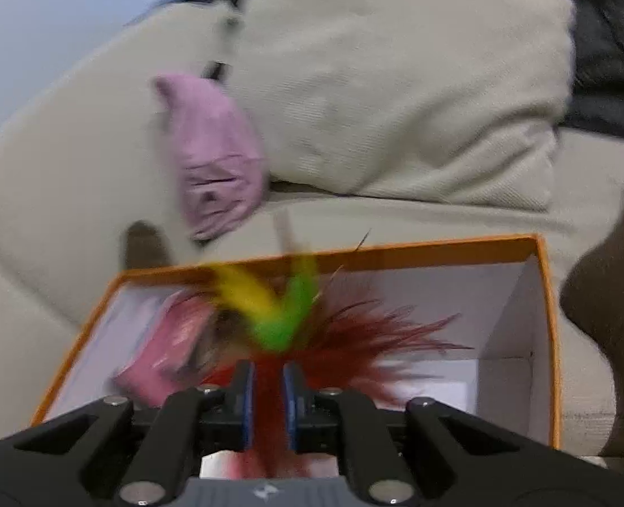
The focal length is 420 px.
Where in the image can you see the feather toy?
(275, 318)

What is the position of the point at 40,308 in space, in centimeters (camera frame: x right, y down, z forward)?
(-28.0, 5.5, 36.9)

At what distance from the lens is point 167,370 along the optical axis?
24.9cm

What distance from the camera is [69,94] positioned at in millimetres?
437

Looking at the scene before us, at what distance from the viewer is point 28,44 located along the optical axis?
0.53m

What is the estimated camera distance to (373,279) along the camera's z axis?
23.3cm

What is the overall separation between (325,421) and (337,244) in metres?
0.30

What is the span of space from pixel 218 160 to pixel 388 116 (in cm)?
19.0

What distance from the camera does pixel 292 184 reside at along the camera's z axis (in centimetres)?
49.5

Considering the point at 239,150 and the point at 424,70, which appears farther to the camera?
the point at 239,150

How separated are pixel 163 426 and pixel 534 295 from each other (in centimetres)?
19.5

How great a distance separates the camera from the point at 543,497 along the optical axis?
5.0 centimetres

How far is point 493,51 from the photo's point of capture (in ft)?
1.10

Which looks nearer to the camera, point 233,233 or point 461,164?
point 461,164

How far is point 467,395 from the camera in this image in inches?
9.89

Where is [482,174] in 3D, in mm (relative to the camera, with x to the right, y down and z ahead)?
(154, -71, 355)

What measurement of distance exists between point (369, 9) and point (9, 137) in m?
0.43

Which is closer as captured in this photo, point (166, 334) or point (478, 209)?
point (166, 334)
